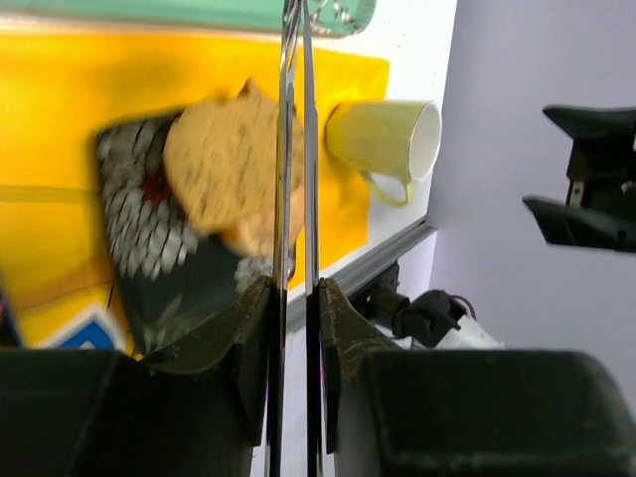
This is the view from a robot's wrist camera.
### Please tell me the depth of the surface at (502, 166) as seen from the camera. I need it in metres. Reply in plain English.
Somewhere near 0.722 m.

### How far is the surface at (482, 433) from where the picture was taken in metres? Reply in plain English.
It's roughly 0.030 m from the lens.

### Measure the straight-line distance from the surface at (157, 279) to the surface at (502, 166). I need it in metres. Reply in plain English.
The distance is about 0.654 m.

